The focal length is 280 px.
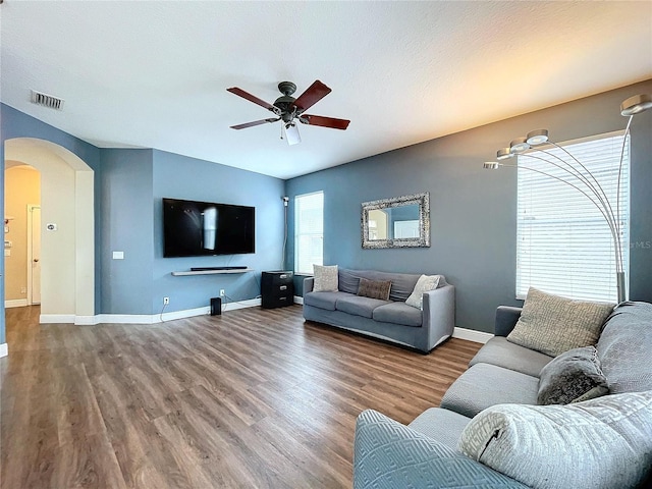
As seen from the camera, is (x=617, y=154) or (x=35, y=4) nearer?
(x=35, y=4)

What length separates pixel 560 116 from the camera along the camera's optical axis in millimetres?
2992

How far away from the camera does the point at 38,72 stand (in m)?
2.43

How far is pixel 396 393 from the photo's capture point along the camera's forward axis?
2.30 m

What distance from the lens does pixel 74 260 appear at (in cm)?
443

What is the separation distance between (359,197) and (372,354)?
271 cm

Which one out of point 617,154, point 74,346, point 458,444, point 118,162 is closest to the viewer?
point 458,444

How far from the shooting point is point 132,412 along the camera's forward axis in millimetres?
2061

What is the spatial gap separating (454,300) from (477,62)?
2.71 meters

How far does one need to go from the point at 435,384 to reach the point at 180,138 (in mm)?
4354

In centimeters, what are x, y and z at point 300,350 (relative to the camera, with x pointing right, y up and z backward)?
(-31, -126, -327)

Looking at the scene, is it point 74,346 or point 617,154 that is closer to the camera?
point 617,154

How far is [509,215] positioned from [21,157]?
6.93m

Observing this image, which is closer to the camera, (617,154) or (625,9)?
(625,9)

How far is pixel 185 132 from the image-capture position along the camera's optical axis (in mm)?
3740

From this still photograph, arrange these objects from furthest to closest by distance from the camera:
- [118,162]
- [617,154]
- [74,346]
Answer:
[118,162] > [74,346] > [617,154]

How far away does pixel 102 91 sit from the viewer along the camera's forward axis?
2.72m

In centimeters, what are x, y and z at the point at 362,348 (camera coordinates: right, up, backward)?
(44, -127, -336)

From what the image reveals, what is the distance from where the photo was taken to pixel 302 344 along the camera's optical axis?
11.4 feet

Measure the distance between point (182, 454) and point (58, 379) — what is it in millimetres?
1878

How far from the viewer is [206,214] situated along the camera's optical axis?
4.85m

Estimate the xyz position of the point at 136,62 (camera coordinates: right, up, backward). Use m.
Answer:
(-1.57, 1.50, -2.29)

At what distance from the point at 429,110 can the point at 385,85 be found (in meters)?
0.78
